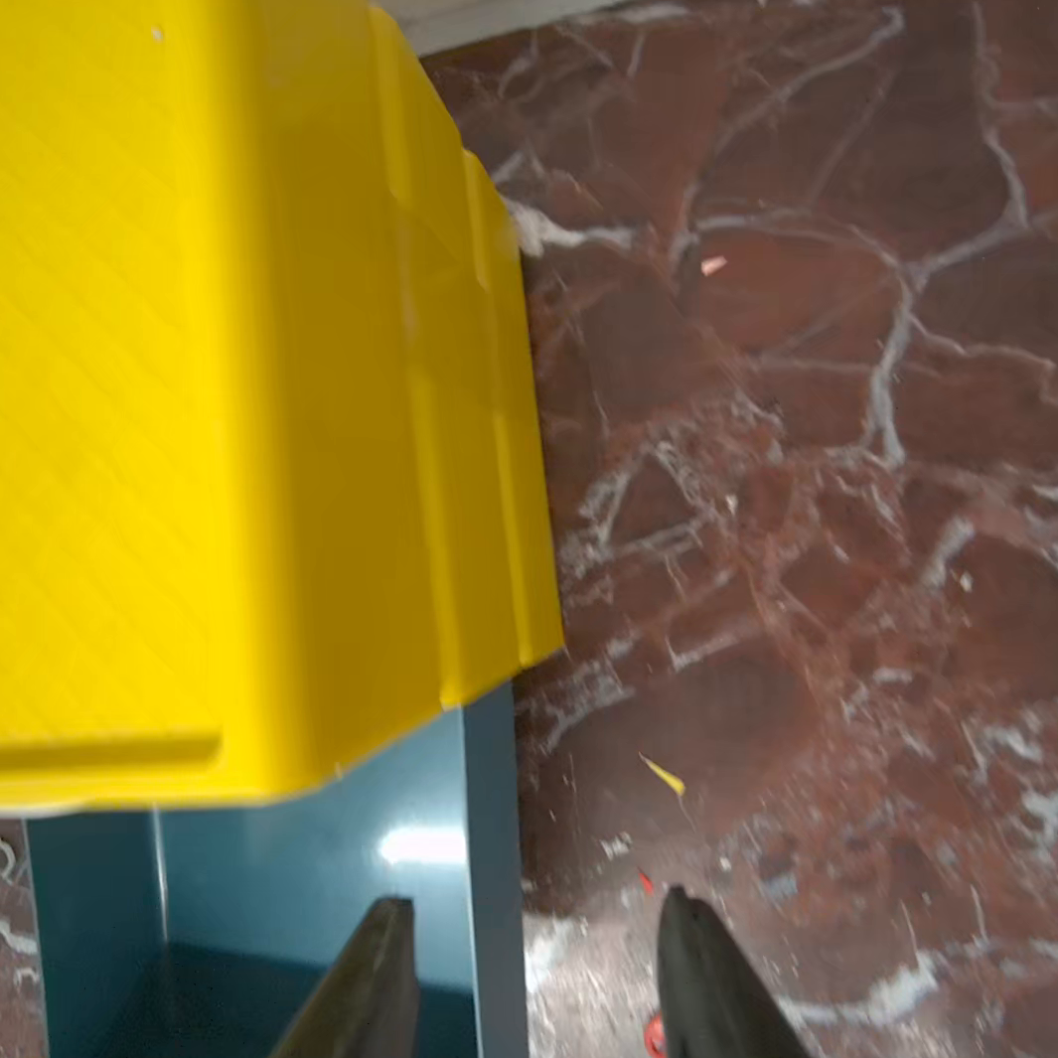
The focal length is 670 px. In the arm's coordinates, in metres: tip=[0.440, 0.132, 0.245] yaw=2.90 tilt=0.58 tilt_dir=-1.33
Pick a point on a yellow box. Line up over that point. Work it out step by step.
Yellow box: at (102, 458)
Where the gripper would land: (681, 679)
Gap right in the image ≈ -0.097 m
Gap up in the image ≈ 0.068 m
Image right, in the arm's axes = (cos(yaw), sin(yaw)) = (cos(2.90), sin(2.90)) = (-0.971, 0.239)
Image up, in the arm's axes = (-sin(yaw), cos(yaw)) = (-0.239, -0.971)
Move = gap right * image right + gap up * image up = -0.097 * (-0.971, 0.239) + 0.068 * (-0.239, -0.971) = (0.078, -0.089) m
Target = tip + move = (0.440, 0.132) + (0.078, -0.089) = (0.518, 0.043) m
Length of the move = sqrt(0.078^2 + (-0.089)^2) = 0.118 m
Lined up already (within 0.02 m)? 0.118 >= 0.02, so no
